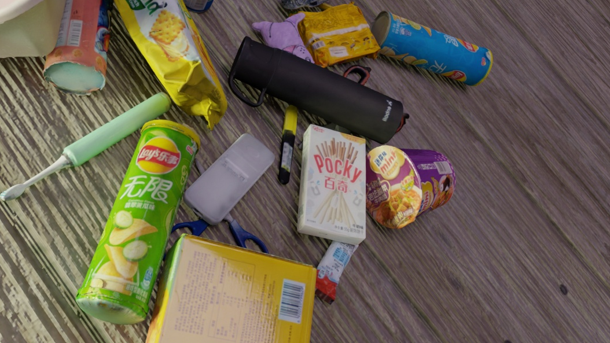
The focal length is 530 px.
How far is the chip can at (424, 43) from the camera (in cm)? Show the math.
Edges: (371, 28), (490, 72)
Physical size across the view ≈ 21.7 cm
Size in the image = sqrt((490 - 371)^2 + (72 - 28)^2) = 127 px
Distance from the camera = focal length * physical size / size in the image = 530 * 21.7 / 127 = 90.6 cm
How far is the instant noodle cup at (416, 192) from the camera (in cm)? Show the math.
Edges: (365, 186), (455, 186)
Physical size across the view ≈ 12.4 cm
Size in the image = 455 - 365 = 90 px
Distance from the camera = focal length * physical size / size in the image = 530 * 12.4 / 90 = 73.0 cm
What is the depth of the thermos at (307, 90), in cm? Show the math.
Edges: (232, 64), (399, 130)
Physical size across the view ≈ 25.2 cm
Size in the image = sqrt((399 - 232)^2 + (130 - 64)^2) = 180 px
Distance from the camera = focal length * physical size / size in the image = 530 * 25.2 / 180 = 74.2 cm
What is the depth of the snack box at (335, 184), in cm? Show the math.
Edges: (337, 131), (330, 239)
Physical size across the view ≈ 14.4 cm
Size in the image = sqrt((337 - 330)^2 + (239 - 131)^2) = 108 px
Distance from the camera = focal length * physical size / size in the image = 530 * 14.4 / 108 = 70.7 cm
